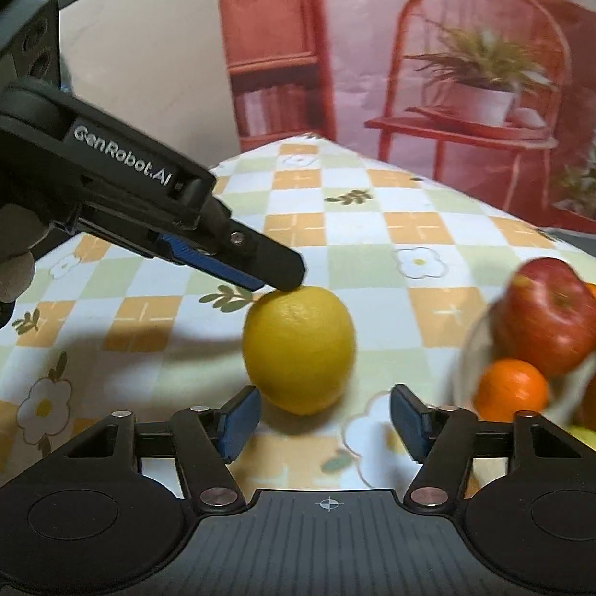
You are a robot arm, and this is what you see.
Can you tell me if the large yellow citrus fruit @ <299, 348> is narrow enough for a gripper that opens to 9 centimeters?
Yes
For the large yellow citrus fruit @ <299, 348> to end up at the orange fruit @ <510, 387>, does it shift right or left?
Right
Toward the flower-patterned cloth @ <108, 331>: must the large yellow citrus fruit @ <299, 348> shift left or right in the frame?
Left
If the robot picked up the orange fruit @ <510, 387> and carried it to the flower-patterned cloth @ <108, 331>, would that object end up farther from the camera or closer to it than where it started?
Farther
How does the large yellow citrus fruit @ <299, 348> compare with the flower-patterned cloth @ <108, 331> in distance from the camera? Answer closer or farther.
Closer
